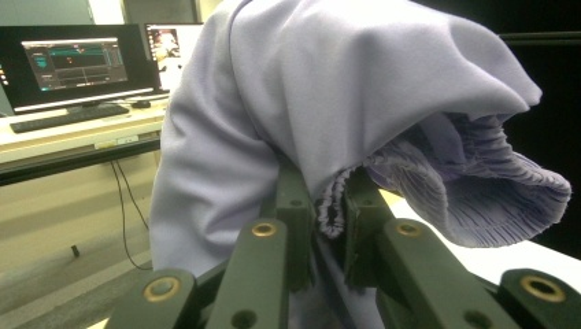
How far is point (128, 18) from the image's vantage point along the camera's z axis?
3623 millimetres

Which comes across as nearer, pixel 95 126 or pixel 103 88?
pixel 95 126

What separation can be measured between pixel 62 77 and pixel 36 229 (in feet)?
2.288

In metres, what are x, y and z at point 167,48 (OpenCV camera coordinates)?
(-0.643, -0.606, 1.547)

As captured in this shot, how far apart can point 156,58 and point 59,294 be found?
1186mm

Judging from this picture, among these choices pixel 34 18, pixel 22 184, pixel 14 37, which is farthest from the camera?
pixel 34 18

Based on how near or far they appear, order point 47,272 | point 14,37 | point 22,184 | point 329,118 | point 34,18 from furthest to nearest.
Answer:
point 34,18 → point 47,272 → point 14,37 → point 22,184 → point 329,118

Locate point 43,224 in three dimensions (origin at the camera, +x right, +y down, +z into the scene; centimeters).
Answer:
(-98.6, 23.7, 117.4)

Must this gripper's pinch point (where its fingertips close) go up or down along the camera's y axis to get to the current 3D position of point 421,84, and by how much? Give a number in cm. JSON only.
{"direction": "up", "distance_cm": 2.8}

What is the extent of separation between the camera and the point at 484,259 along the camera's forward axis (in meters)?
0.527

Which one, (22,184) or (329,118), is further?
(22,184)

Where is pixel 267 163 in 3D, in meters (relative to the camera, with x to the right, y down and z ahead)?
(-0.008, 0.000, 0.102)

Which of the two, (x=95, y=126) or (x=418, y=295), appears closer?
(x=418, y=295)

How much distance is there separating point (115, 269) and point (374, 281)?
1.662 metres

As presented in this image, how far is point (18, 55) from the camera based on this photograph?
4.139 feet

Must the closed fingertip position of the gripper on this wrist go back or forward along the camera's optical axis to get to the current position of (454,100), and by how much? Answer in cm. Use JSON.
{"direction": "back", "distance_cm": 3.9}

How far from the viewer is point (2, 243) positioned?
110.9cm

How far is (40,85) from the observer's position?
1334 mm

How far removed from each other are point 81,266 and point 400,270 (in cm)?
179.7

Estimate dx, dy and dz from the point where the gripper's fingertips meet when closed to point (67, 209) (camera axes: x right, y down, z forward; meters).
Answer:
(-0.926, 0.175, 1.098)

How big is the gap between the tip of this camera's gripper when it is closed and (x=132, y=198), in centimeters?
145.3

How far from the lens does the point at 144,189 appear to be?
139.2 cm

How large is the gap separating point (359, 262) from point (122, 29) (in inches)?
69.63

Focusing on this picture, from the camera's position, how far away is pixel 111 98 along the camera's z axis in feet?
4.990

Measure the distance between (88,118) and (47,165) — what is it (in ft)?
1.824

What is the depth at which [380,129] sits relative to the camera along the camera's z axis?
0.080 metres

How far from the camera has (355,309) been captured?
0.086m
